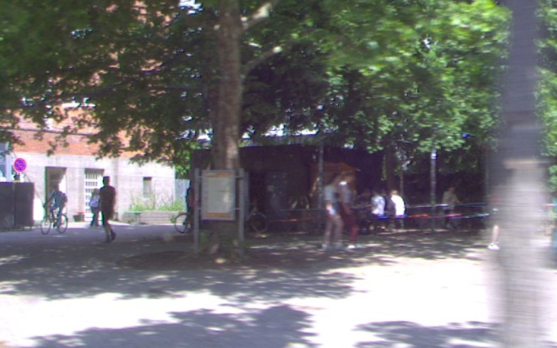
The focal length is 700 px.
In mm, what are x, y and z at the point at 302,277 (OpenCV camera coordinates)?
(388, 1494, 10501)

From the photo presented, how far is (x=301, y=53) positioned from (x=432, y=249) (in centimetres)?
954

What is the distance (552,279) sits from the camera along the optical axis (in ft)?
8.14

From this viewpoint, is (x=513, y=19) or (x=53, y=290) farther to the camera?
(x=53, y=290)

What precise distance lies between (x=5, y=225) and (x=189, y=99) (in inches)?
412

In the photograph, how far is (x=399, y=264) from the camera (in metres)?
12.1

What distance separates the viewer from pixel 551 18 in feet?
8.31

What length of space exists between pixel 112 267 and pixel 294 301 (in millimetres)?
5237

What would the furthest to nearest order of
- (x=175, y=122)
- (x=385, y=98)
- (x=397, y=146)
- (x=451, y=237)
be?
1. (x=397, y=146)
2. (x=175, y=122)
3. (x=451, y=237)
4. (x=385, y=98)

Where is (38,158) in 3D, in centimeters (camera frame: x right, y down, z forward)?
(-1054, -65, 3353)

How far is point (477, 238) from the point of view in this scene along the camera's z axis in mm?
17597

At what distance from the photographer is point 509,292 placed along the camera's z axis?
853 centimetres

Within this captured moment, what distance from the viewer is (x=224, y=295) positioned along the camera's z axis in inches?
359

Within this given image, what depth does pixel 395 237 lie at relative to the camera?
18.4 metres

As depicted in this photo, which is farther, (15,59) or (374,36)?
(15,59)

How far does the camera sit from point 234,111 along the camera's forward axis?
13529mm

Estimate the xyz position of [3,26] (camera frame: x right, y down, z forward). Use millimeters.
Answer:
(-3433, -1796, 9615)

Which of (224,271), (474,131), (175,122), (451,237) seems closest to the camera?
(224,271)

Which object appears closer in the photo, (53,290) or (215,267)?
(53,290)

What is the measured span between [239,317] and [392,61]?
424 centimetres

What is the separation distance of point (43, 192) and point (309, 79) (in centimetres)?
1689

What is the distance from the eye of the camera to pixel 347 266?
12.0m

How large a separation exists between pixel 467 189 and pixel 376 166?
146 inches
